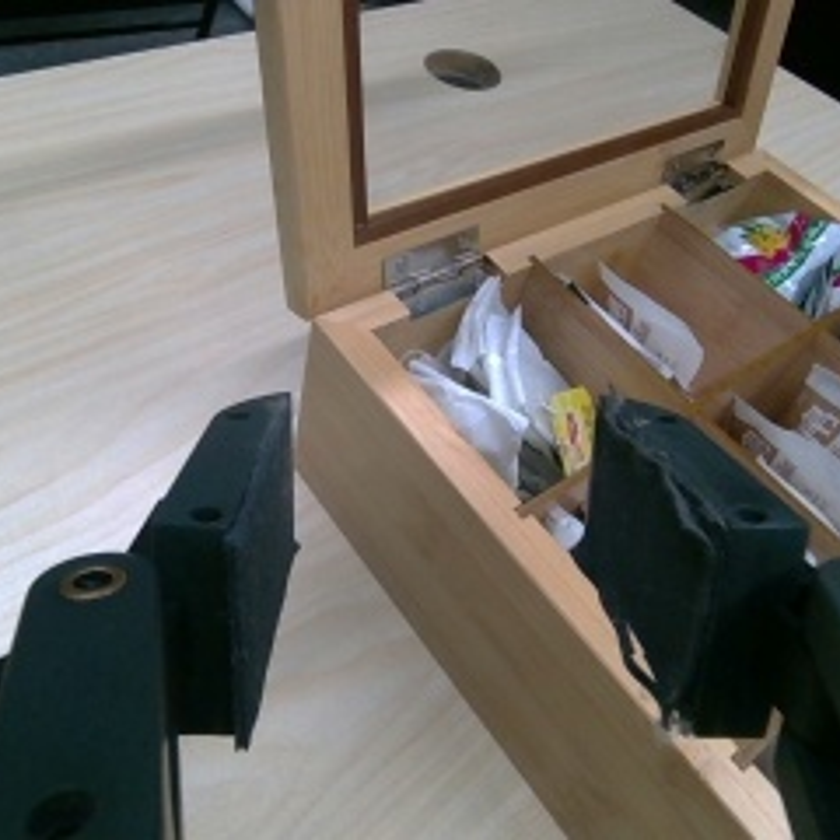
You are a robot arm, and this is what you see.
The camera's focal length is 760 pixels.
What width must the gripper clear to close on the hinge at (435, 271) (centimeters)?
1.9
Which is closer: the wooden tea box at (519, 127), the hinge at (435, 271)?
hinge
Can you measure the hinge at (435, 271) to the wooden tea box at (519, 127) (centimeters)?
24.3
